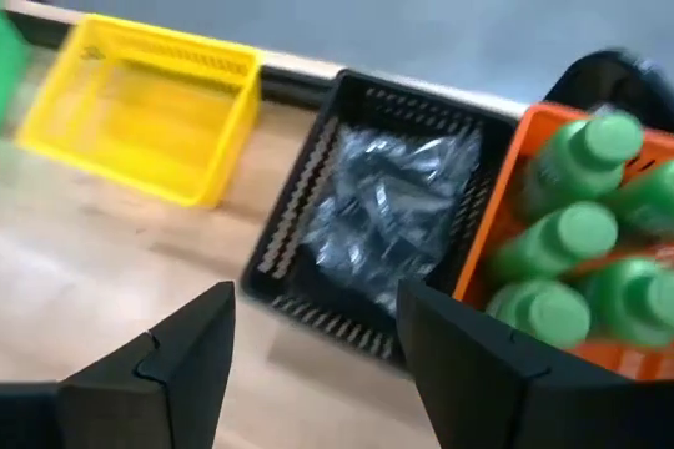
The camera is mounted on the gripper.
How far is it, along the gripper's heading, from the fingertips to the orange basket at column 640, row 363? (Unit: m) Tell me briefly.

0.085 metres or so.

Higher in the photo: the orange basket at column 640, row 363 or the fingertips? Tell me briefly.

In the photo, the fingertips appear higher than the orange basket at column 640, row 363.

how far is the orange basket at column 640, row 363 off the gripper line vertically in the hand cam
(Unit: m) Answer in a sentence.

Shift 0.095 metres down to line up.

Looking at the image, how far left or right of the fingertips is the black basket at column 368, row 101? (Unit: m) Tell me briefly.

Should be 0.044 metres right.

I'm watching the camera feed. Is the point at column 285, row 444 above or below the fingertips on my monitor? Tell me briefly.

The point at column 285, row 444 appears below the fingertips in the shot.

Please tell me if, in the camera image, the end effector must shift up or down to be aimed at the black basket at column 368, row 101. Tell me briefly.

In the picture, up.

